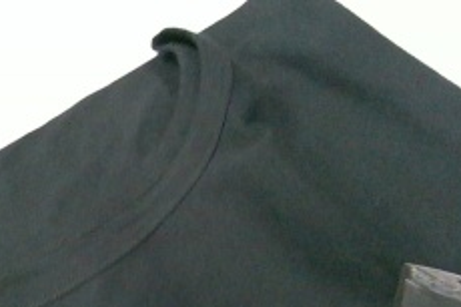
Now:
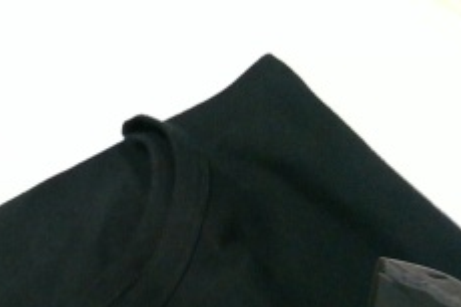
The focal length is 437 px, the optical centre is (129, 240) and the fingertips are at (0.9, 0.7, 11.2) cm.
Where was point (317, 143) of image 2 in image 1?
[330, 35]
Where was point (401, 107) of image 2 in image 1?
out of view
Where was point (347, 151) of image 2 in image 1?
[356, 37]
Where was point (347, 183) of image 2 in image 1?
[358, 64]
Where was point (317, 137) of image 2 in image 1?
[330, 30]
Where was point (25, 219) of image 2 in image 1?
[64, 133]
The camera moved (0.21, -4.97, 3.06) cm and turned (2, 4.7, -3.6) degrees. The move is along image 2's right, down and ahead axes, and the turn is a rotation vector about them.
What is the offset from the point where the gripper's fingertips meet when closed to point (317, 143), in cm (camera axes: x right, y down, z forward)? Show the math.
In image 1: (330, 35)
Lens distortion: small
Without the rotation = (330, 35) rotated by (-2, -4.7, 3.6) degrees = (297, 71)
Shift in y = 71 - 143 = -72 px
Pixels from centre = 71 - 240 = -169 px
Depth = (focal length * move down - pixels from centre * move ahead) / shift = (437 * (-4.97) - (-169) * 3.06) / (-72) = (-2171.89 - (-517.14)) / (-72) = -1654.75 / (-72) = 23.0 cm
Right of the camera = (x - centre x) * depth / focal length = (317 - 129) * 23.0 / 437 = 9.9 cm
Down from the camera = (y - centre y) * depth / focal length = (143 - 240) * 23.0 / 437 = -5.1 cm
Offset = (right, down, depth) - fingertips = (9.9, -5.1, 23.0) - (0.9, 0.7, 11.2) = (9.0, -5.8, 11.8) cm
Would closing now pinch that exact spot? no
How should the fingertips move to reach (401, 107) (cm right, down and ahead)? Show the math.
In image 1: out of view, so can't triangulate
Estimated depth ~ 24.1 cm
Right of the camera ~ 15.2 cm
Down from the camera ~ -7.4 cm
Offset = (right, down, depth) - fingertips = (15.2, -7.4, 24.1) - (0.9, 0.7, 11.2) = (14.3, -8.1, 12.9) cm
Would closing now pinch that exact spot? no
